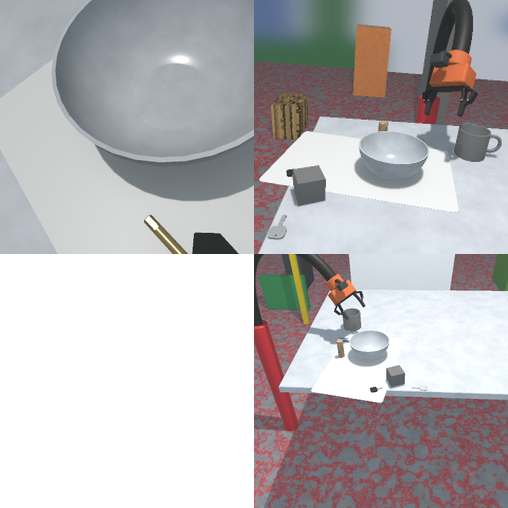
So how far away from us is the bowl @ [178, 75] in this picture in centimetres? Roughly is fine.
28 cm
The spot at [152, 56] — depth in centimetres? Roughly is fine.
29 cm
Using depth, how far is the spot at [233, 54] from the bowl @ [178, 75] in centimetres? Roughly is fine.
5 cm
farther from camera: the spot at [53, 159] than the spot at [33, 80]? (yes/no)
no
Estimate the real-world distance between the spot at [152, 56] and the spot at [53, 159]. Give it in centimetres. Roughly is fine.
13 cm
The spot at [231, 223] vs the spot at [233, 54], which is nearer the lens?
the spot at [231, 223]
